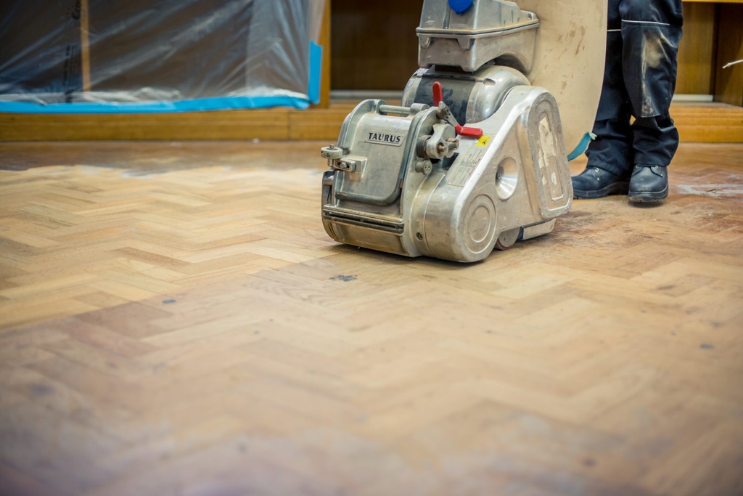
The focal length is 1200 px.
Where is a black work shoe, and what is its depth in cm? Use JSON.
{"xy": [598, 184], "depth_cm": 402.6}
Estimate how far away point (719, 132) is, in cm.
517.2
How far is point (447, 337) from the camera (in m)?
2.815
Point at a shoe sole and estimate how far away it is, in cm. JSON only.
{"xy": [602, 191], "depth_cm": 403.3}
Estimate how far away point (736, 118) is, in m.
5.165
